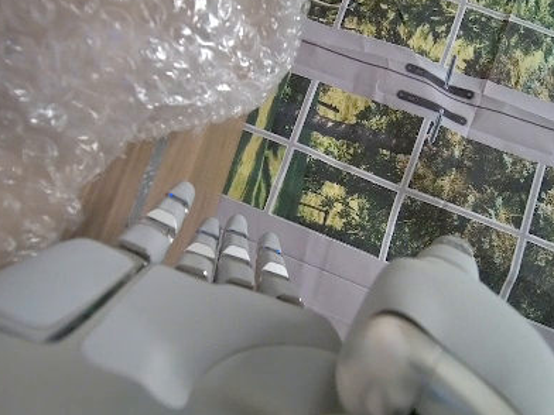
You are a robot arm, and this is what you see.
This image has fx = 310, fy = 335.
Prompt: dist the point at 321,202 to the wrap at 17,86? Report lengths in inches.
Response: approx. 17.3 in

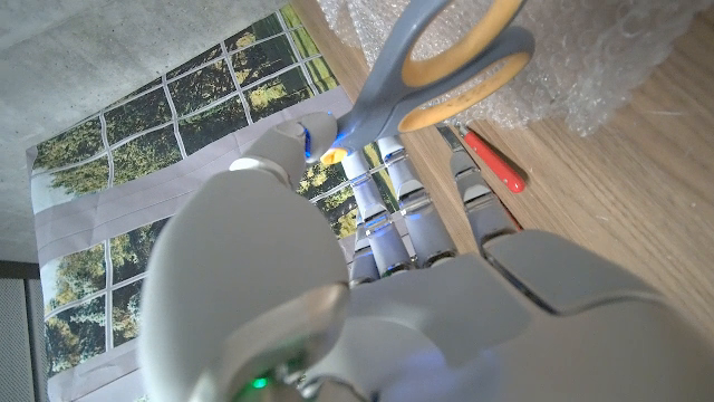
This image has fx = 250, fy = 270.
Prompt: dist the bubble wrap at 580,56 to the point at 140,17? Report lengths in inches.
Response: approx. 37.9 in

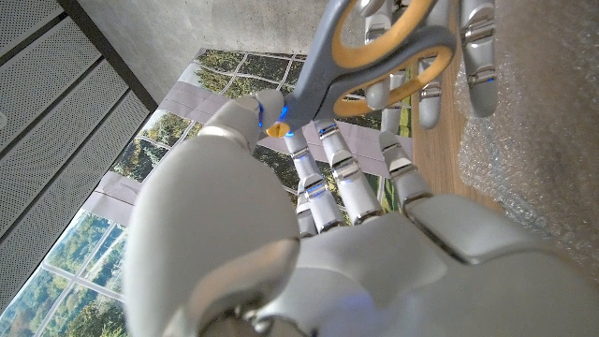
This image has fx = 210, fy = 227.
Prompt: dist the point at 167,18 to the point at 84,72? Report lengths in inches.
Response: approx. 22.0 in

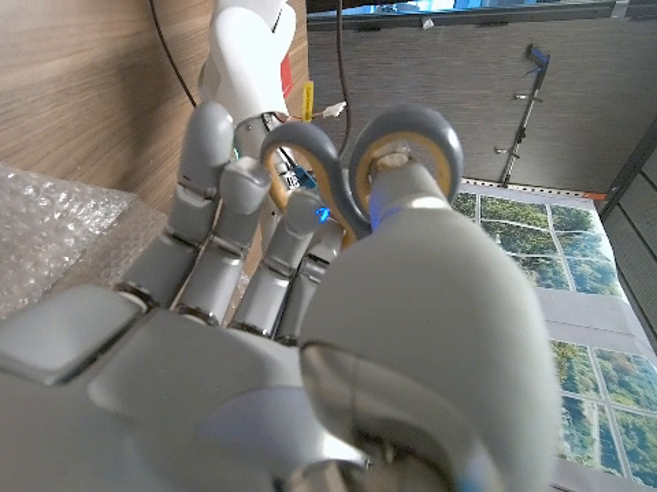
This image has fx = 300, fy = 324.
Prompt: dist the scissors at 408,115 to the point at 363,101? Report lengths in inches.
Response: approx. 81.6 in

